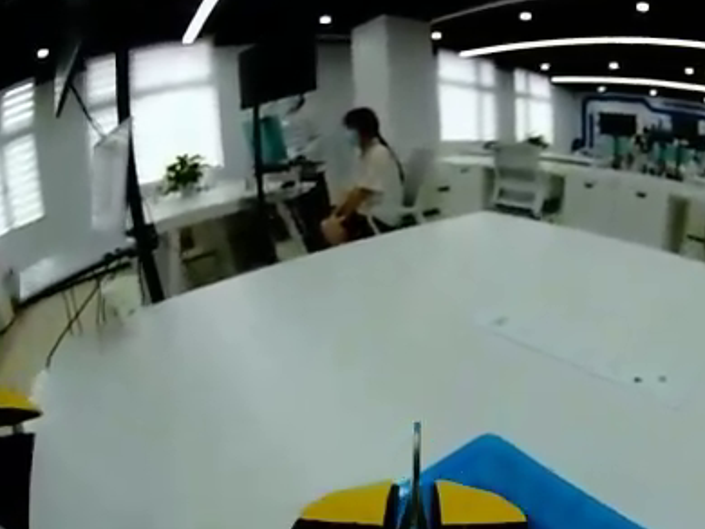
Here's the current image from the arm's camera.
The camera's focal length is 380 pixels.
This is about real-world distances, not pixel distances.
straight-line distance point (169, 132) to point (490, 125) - 15 feet
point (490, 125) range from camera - 18 feet
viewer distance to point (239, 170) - 14 feet
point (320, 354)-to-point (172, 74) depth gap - 10 feet
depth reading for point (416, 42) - 13 feet
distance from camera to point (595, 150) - 15 feet
